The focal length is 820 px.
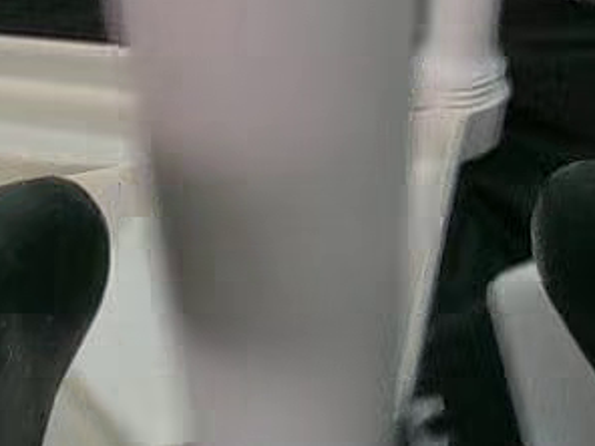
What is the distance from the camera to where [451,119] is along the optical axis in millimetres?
413

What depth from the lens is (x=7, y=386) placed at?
0.072m

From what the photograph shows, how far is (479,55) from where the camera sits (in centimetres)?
41.3

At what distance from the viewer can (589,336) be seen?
9.3 cm
